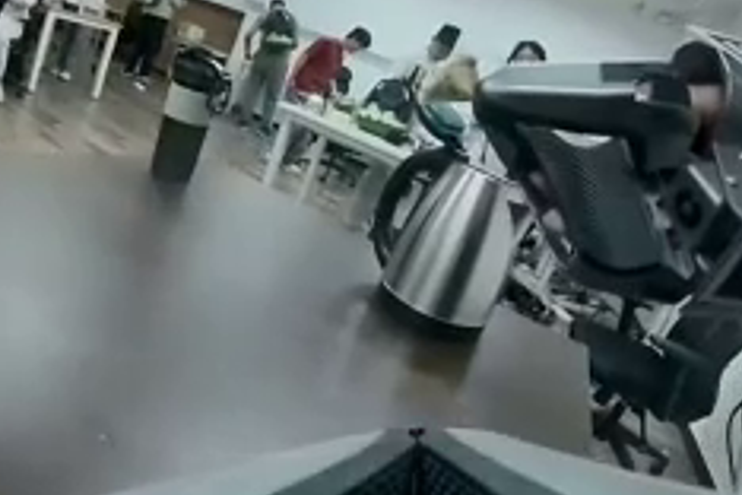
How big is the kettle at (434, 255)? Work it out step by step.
True size: about 19.3 cm
Opposite edges: (406, 311), (477, 170)
Size in pixels = sqrt((477 - 406)^2 + (311 - 170)^2) = 158 px
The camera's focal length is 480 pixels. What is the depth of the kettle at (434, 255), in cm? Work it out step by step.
Distance = focal length * true size / size in pixels = 480 * 19.3 / 158 = 58.6 cm
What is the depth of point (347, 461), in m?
0.093
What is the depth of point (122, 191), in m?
0.587
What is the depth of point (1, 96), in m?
2.928
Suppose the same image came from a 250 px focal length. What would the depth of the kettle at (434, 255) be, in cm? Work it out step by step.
Distance = focal length * true size / size in pixels = 250 * 19.3 / 158 = 30.5 cm
